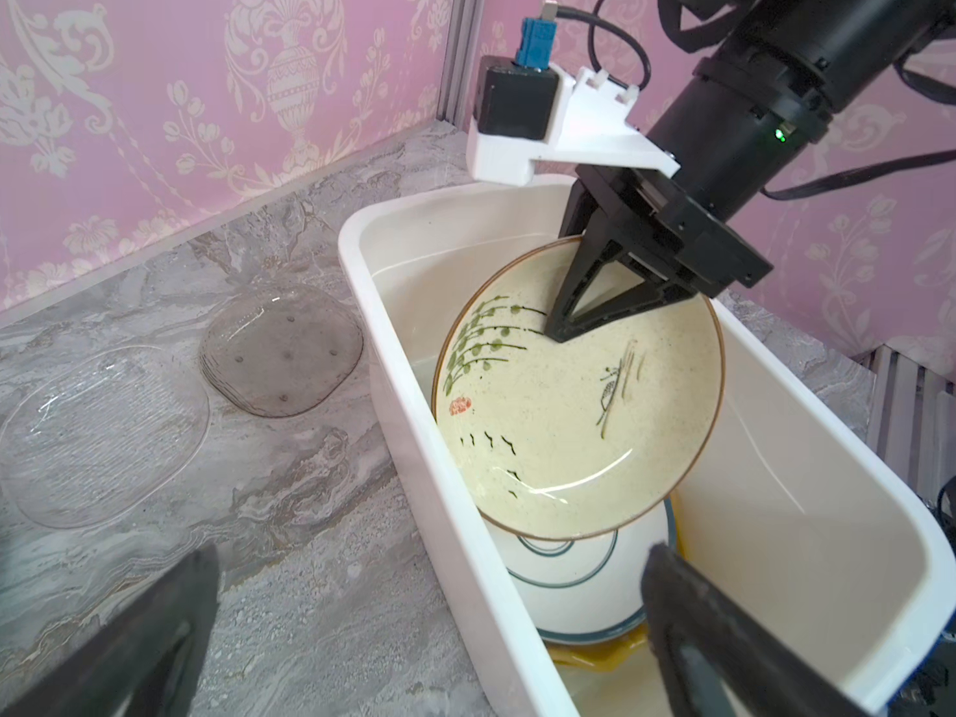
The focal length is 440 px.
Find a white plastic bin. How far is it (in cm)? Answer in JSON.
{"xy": [808, 531], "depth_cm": 26.2}
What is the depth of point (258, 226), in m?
0.556
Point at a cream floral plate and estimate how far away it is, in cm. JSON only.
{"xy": [575, 426], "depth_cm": 28.0}
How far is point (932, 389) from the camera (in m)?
0.528
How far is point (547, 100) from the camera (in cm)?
18.1
